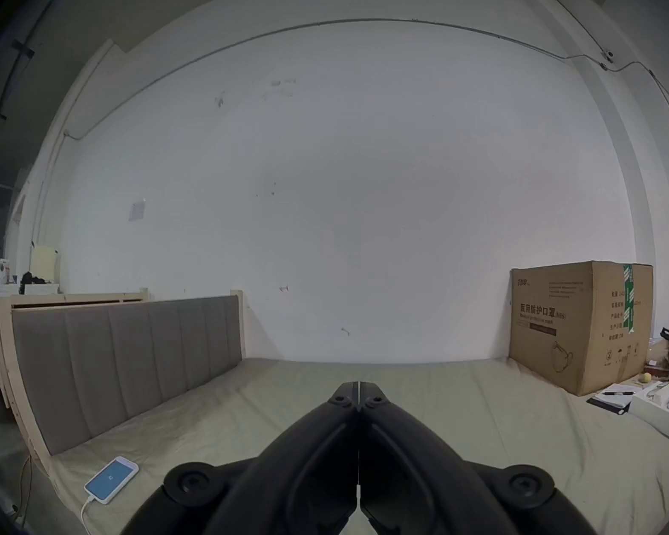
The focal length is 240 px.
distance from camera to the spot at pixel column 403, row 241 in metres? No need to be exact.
1.2
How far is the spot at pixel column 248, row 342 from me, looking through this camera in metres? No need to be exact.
1.3
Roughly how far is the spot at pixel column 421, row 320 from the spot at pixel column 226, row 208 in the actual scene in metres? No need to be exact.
1.3
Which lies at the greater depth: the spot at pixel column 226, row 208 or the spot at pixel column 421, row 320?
spot at pixel column 226, row 208
